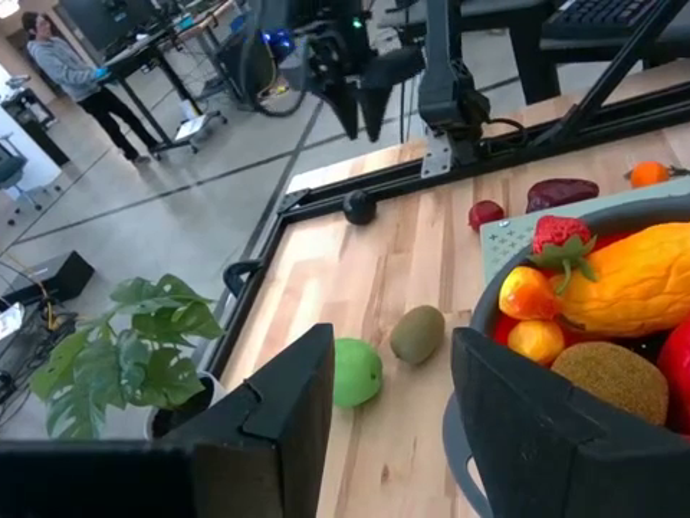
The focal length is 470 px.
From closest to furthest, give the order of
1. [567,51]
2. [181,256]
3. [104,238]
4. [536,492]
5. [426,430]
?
[536,492], [426,430], [567,51], [181,256], [104,238]

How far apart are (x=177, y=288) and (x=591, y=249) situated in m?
0.407

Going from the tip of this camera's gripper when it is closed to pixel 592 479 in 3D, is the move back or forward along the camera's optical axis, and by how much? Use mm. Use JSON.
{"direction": "back", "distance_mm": 55}

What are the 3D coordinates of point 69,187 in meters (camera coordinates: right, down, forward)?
(-3.113, -0.803, 5.267)

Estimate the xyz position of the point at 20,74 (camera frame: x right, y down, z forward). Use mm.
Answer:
(-3897, -2220, 5600)

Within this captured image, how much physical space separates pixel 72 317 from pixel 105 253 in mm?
730

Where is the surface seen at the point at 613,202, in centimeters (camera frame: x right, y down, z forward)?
(23.5, -5.0, 40.2)

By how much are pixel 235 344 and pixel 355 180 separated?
378 mm

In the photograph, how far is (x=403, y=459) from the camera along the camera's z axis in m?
0.464

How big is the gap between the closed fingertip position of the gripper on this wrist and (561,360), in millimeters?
171

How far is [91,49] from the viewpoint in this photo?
3.805 metres

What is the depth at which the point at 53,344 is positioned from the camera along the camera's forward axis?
284.7cm

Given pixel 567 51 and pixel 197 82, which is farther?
pixel 197 82

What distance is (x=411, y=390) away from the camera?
1.700 feet

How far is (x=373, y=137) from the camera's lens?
57.7cm

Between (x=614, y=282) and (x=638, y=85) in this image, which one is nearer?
(x=614, y=282)

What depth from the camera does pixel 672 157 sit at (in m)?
0.600

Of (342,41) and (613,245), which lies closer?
(613,245)

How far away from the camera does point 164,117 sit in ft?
16.347

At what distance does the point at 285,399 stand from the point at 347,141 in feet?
10.484

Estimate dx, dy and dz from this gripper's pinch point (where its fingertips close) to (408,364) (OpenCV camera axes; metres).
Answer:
(0.064, 0.104, 0.434)

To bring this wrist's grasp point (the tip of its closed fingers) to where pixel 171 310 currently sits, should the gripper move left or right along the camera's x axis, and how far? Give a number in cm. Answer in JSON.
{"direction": "left", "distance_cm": 18.9}

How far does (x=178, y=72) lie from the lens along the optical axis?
490.5 centimetres

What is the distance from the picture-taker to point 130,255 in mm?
3382

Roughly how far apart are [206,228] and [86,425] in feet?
9.322

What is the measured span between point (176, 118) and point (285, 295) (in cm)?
468.4

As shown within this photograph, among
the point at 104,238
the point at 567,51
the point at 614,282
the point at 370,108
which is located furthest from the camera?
the point at 104,238
